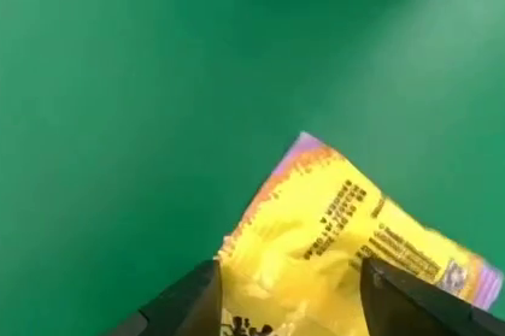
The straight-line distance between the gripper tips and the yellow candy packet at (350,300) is 1.7 cm.
